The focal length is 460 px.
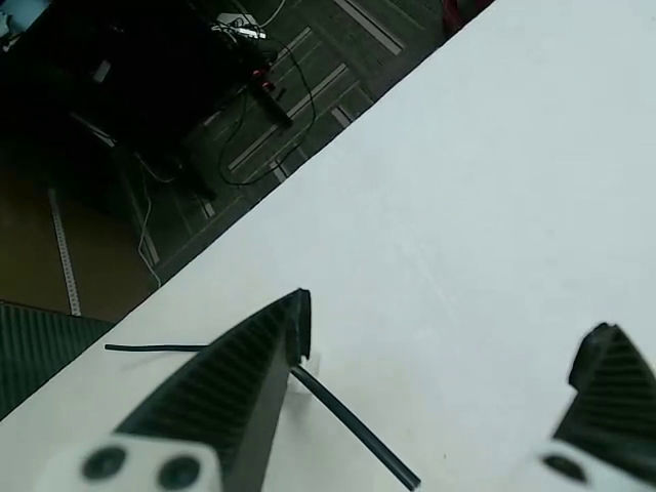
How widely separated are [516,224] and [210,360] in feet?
0.77

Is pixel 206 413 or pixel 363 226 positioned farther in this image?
pixel 363 226

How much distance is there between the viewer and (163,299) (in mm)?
403

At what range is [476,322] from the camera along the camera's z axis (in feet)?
0.92

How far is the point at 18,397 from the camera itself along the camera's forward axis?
96.9 centimetres

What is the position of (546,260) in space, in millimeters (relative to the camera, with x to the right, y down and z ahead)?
(124, 9, 274)

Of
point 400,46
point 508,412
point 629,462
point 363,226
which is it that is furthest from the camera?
point 400,46

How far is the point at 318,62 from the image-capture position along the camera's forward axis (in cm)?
149.2

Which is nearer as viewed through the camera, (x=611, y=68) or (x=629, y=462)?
(x=629, y=462)

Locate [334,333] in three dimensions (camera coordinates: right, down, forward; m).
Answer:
(-0.002, 0.061, 0.320)

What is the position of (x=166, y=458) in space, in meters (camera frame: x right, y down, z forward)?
(-0.028, 0.035, 0.076)

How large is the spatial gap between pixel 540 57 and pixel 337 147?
15.6cm

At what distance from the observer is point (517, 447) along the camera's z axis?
250mm

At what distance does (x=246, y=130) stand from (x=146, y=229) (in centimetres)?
49.4

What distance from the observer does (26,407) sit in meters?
0.44

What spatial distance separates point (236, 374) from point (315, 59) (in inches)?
60.54

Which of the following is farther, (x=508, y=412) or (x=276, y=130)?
(x=276, y=130)

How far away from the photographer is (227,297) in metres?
0.37

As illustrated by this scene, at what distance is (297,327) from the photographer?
0.13 metres

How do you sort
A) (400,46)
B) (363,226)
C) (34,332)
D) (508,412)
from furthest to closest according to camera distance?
(400,46), (34,332), (363,226), (508,412)

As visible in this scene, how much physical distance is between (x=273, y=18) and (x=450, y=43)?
1492 mm

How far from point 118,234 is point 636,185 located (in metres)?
1.58

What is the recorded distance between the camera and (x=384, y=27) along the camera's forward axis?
140.5 cm
